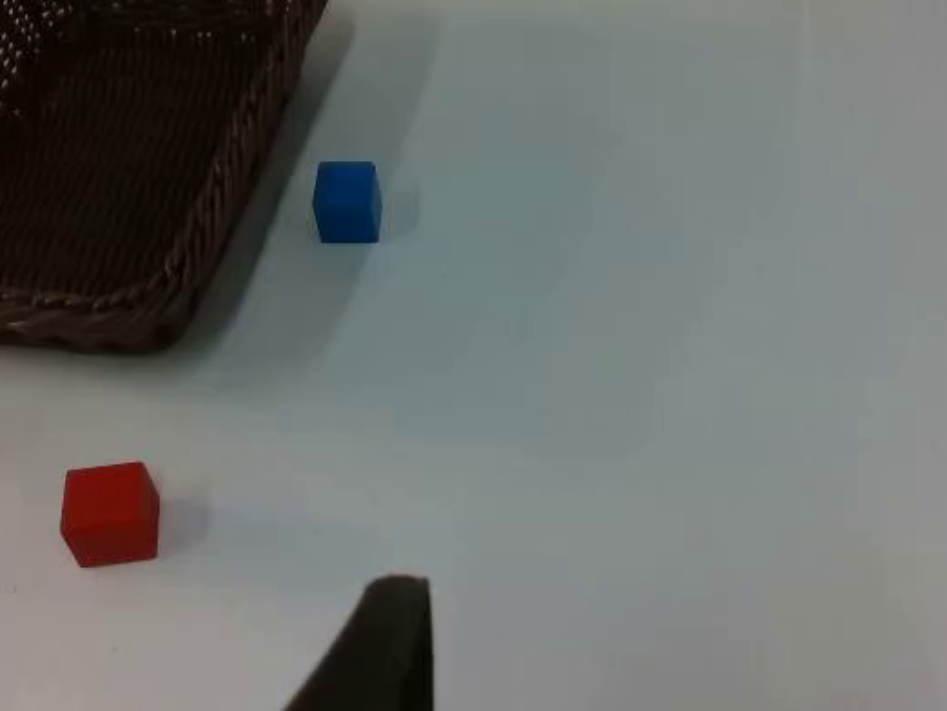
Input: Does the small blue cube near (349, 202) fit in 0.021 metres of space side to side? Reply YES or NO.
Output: NO
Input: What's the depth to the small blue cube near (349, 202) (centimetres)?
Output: 52.7 centimetres
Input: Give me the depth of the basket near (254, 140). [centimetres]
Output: 52.7 centimetres
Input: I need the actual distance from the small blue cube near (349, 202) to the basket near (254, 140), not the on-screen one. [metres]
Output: 0.053 metres
